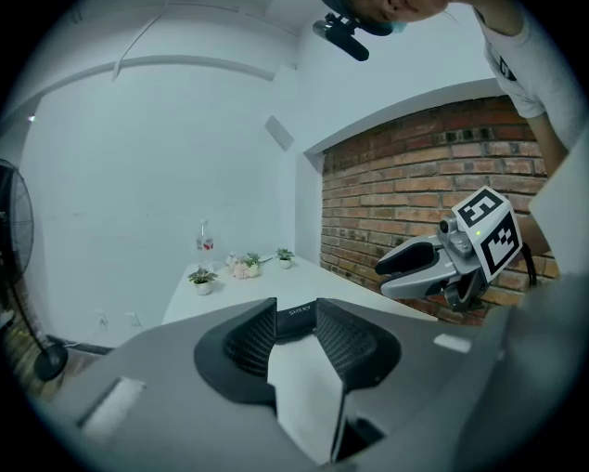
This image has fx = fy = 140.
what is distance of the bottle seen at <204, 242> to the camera About 496 millimeters
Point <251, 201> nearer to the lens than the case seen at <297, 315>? No
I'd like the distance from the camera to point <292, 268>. About 630 millimeters
